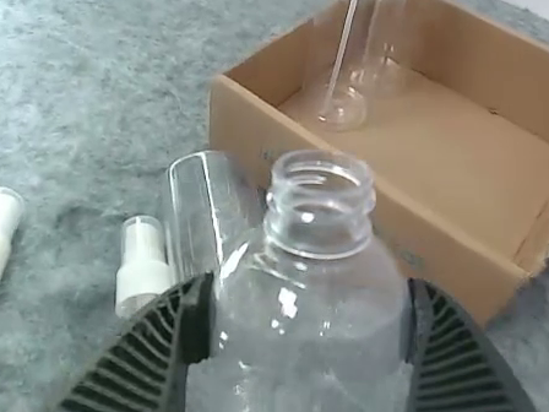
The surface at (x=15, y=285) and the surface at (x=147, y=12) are 18.8 cm apart.
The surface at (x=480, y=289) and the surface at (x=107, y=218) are 16.1 cm apart.
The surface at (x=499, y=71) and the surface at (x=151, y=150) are 19.8 cm apart.
